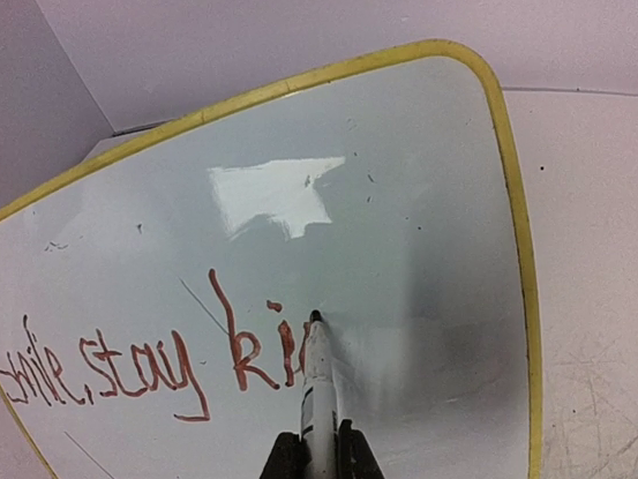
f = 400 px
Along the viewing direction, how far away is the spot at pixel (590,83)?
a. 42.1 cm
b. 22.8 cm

a.

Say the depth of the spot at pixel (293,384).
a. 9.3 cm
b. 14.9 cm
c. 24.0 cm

b.

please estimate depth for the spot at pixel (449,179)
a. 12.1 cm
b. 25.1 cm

a.

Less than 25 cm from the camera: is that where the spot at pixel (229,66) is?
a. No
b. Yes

a.

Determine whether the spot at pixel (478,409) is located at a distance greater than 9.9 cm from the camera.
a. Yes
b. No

a.

